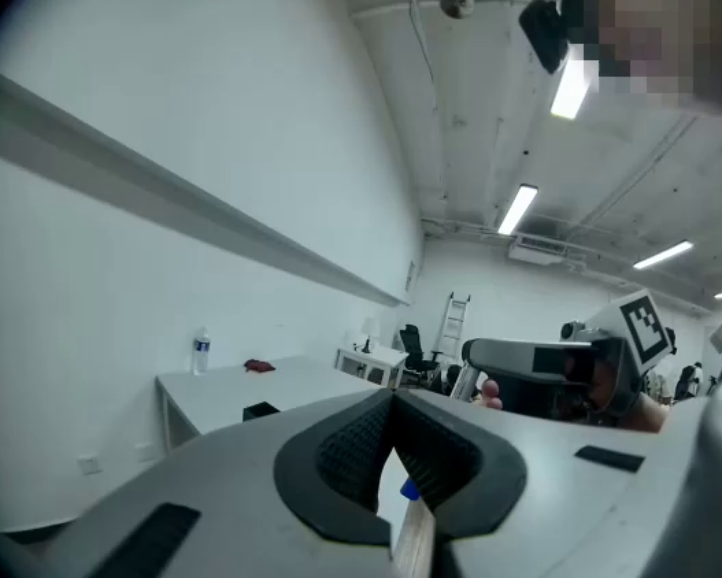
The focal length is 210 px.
**I'm wondering how far point 288,210 is from point 515,277. Report lengths in meters.**
4.19 meters.

**Find the depth of point 471,203. Report lengths in meters.**
2.79 meters.

**How far does the camera sit from point 308,236 (meters)?**
1.06 meters.

